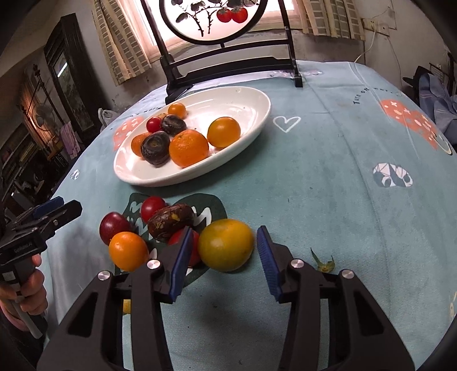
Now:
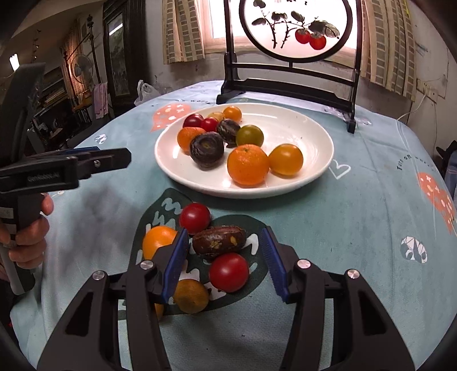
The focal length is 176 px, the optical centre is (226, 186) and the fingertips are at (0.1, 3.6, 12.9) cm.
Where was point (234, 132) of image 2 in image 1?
[177, 125]
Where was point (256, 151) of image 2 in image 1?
[189, 134]
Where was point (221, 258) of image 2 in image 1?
[172, 236]
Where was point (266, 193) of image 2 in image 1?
[208, 167]
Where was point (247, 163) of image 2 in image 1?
[182, 147]
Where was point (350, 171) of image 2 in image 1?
[301, 121]
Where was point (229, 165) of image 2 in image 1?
[171, 155]
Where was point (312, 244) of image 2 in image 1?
[267, 201]
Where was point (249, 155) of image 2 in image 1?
[183, 139]
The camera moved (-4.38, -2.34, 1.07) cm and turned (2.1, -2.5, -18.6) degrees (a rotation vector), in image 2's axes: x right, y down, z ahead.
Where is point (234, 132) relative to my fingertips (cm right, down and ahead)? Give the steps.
Same point in image 1: (177, 125)
Lens distortion: too large to triangulate
Depth by eye ≈ 24.5 cm
Right of the camera ≈ 1.2 cm
Down from the camera ≈ -7.8 cm
Offset = (right, down, depth) − fingertips = (1.2, -7.8, 24.5) − (0.1, 3.6, 12.9) = (1.1, -11.4, 11.6) cm
Between the fingers? no
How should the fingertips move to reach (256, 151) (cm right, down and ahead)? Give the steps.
Same point in image 1: (189, 134)
Lens distortion: small
Without the rotation = (189, 134) rotated by (-2.1, 2.5, 18.6) degrees = (214, 133)
Shift in x = 214 − 256 = -42 px
Pixels from centre = 214 − 226 = -12 px
Depth = (focal length × move right − pixels from centre × move ahead) / shift = (176 × (-4.38) − (-12) × 1.07) / (-42) = (-770.88 − (-12.84)) / (-42) = -758.04 / (-42) = 18.0 cm
Right of the camera = (x − centre x) × depth / focal length = (256 − 226) × 18.0 / 176 = 3.1 cm
Down from the camera = (y − centre y) × depth / focal length = (151 − 186) × 18.0 / 176 = -3.6 cm
Offset = (right, down, depth) − fingertips = (3.1, -3.6, 18.0) − (0.1, 3.6, 12.9) = (3.0, -7.2, 5.1) cm
Between the fingers? no
